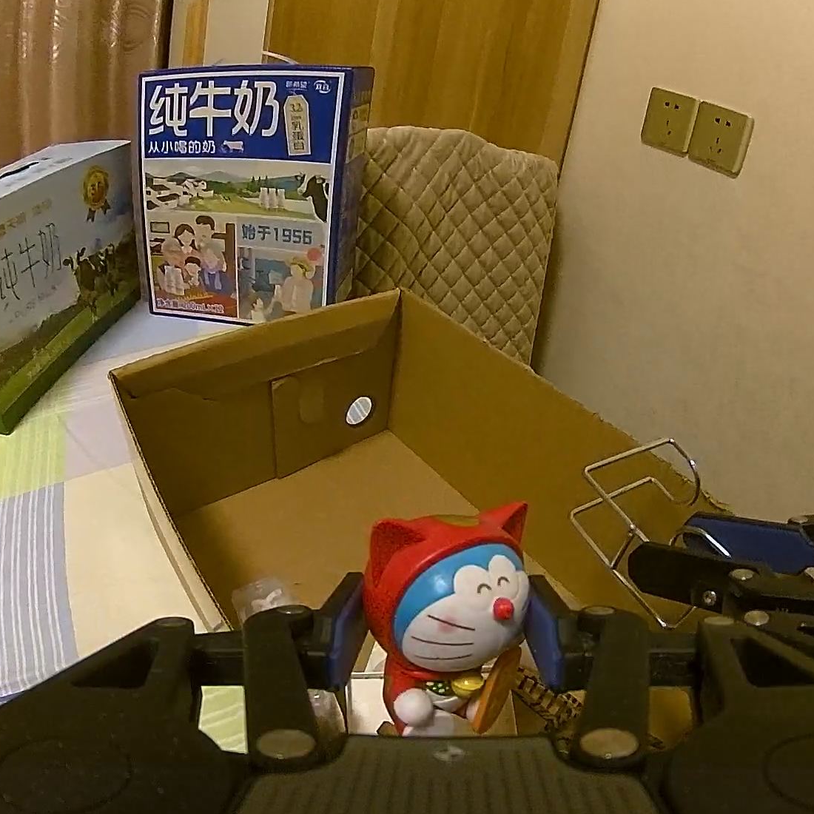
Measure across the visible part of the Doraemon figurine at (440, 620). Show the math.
Actual size ≈ 3.9 cm
Edge pixels: (368, 623), (524, 617)
Apparent size = √((524 − 368)² + (623 − 617)²) = 156 px
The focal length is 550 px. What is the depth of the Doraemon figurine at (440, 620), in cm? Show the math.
Distance = focal length × actual size / apparent size = 550 × 3.9 / 156 = 13.8 cm
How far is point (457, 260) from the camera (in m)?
0.739
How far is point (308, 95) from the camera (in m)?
0.408
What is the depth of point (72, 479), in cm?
36.6
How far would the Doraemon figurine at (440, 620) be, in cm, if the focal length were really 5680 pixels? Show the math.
Distance = focal length × actual size / apparent size = 5680 × 3.9 / 156 = 142.0 cm
